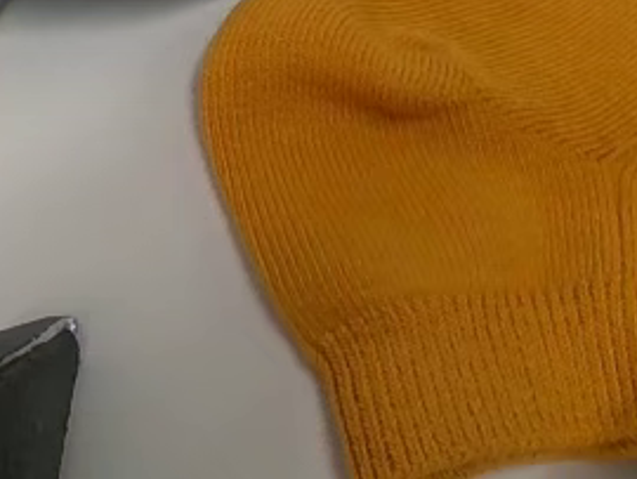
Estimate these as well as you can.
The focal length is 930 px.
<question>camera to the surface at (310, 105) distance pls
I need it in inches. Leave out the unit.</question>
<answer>4.9</answer>
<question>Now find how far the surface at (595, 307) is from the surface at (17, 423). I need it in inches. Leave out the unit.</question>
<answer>2.8</answer>
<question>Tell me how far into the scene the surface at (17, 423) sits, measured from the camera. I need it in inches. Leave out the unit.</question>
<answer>3.1</answer>
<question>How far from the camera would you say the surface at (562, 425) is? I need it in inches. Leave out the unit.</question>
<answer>4.3</answer>
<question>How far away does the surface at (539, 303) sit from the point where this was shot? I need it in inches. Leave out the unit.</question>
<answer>4.5</answer>
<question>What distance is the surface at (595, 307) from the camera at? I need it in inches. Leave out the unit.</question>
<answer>4.5</answer>
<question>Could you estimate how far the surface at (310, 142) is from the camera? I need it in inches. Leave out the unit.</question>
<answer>4.8</answer>
